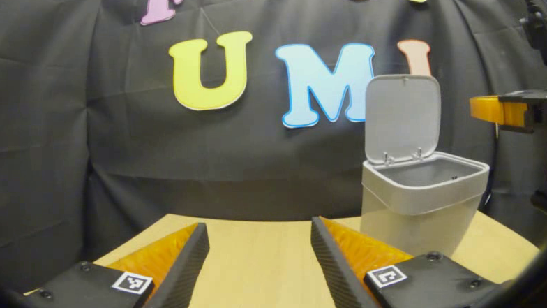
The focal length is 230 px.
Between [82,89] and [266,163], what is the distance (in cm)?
103.1

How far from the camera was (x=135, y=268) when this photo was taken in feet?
0.263

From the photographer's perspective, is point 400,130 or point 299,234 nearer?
point 400,130

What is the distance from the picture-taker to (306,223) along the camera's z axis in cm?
77.7

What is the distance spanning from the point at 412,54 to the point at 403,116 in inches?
22.82

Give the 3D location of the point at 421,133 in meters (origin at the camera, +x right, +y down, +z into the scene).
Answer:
(0.360, -0.044, 0.453)

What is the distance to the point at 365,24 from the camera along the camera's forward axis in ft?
2.444

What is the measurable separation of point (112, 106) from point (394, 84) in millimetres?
1084

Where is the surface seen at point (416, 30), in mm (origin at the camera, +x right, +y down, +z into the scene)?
(699, -612, 731)

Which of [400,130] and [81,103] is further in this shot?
[81,103]

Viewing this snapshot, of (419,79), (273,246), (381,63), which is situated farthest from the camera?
(381,63)

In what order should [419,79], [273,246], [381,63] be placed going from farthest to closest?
[381,63] → [273,246] → [419,79]

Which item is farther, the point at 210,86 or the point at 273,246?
the point at 210,86

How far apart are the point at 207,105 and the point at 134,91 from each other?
1.210 feet

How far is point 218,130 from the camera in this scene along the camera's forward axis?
0.800 meters

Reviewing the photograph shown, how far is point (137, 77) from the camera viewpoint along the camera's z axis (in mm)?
793

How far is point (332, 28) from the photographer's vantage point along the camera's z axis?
0.752 metres

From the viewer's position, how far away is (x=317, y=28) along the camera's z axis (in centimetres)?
75.4

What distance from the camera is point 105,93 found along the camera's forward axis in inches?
31.64

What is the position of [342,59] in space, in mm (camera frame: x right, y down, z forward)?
(274, -398, 749)

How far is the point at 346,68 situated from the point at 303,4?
376 mm

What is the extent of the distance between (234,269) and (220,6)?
1.105 meters

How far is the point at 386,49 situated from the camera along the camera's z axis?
75.6cm
